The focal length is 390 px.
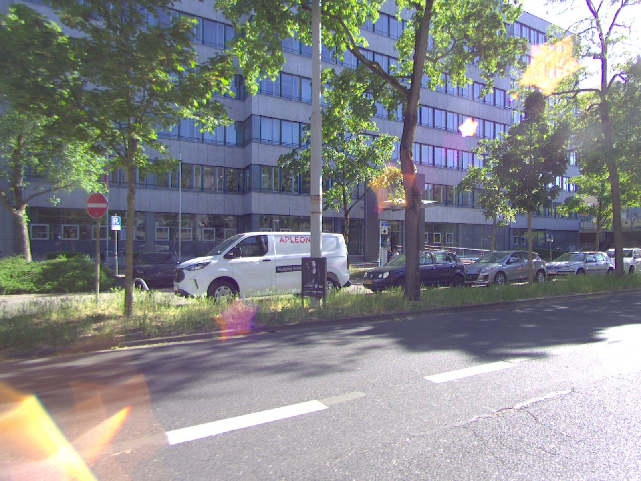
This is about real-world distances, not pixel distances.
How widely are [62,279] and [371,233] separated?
22.0 metres

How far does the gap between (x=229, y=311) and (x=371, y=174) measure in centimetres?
1497

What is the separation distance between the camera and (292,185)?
33.0 m

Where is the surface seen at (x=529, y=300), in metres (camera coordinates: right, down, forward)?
(6.41, 1.75, 11.88)

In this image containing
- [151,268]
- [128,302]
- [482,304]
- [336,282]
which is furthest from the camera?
[151,268]

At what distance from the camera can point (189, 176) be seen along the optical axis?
3670 centimetres

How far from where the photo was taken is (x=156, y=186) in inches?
1182

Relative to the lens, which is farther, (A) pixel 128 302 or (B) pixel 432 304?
(B) pixel 432 304

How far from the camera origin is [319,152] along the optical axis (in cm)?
963

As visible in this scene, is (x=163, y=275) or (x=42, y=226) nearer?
(x=163, y=275)

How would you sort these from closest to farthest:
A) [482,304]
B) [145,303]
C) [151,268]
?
[145,303] < [482,304] < [151,268]

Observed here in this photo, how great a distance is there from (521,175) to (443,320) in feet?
24.3

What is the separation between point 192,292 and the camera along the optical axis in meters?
9.37

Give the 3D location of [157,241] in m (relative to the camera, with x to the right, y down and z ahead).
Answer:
(-12.30, 0.05, 30.24)

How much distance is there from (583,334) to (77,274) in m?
16.9

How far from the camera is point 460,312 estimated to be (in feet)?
31.7

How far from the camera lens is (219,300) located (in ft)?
29.9

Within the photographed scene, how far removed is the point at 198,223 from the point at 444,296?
24936 mm

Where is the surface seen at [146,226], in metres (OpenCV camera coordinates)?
(-12.92, -0.97, 29.80)

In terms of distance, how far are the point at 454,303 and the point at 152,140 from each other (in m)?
8.23

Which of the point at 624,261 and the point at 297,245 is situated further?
the point at 624,261

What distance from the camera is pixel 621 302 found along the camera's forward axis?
1086cm

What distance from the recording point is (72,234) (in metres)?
32.9
